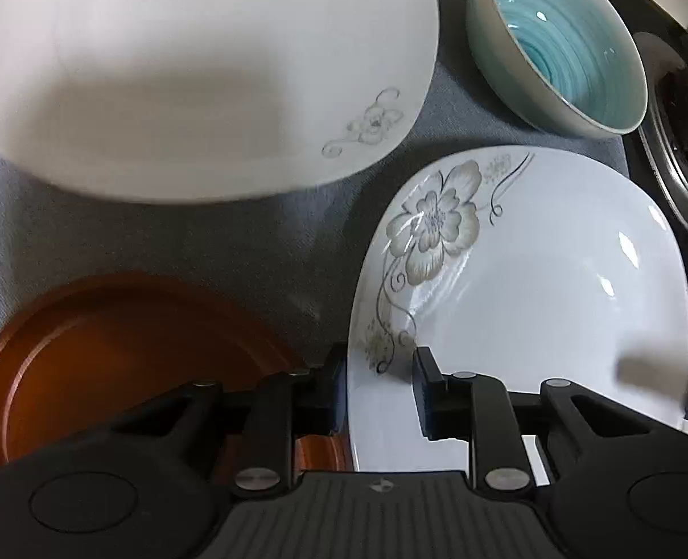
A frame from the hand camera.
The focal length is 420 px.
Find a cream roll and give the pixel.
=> There isn't a cream roll in this view.
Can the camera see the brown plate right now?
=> Yes
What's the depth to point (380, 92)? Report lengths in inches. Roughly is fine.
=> 6 in
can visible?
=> No
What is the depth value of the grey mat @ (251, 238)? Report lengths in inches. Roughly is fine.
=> 6 in
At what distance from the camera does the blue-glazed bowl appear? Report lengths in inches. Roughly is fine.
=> 8 in
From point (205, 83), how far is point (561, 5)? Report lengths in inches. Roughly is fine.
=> 8 in
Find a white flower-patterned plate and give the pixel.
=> (530, 319)
